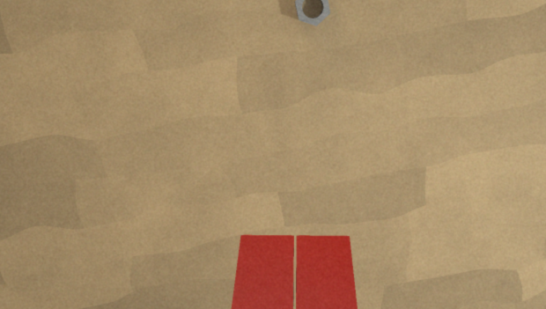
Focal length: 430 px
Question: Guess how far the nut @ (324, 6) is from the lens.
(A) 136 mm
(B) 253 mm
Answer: (B)

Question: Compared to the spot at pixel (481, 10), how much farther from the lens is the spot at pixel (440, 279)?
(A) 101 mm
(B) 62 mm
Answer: (B)

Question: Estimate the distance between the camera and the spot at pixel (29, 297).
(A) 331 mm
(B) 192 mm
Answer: (A)

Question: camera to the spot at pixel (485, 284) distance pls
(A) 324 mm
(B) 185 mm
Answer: (A)

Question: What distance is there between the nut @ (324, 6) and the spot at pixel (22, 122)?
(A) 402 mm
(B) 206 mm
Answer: (B)

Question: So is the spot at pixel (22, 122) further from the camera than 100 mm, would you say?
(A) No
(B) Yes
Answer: (B)

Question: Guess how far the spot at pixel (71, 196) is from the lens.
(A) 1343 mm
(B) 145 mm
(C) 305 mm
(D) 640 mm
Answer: (C)

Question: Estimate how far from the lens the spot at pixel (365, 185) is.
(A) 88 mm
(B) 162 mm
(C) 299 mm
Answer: (C)

